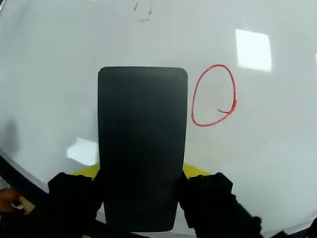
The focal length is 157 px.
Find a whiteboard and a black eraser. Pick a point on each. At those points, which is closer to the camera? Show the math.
Whiteboard: pixel (74, 39), depth ≈ 15.8 cm
Black eraser: pixel (141, 128), depth ≈ 8.2 cm
Comparison: 8.2 < 15.8
Closer: black eraser
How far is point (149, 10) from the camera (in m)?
0.135
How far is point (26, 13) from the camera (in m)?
0.196
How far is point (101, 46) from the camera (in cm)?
14.8
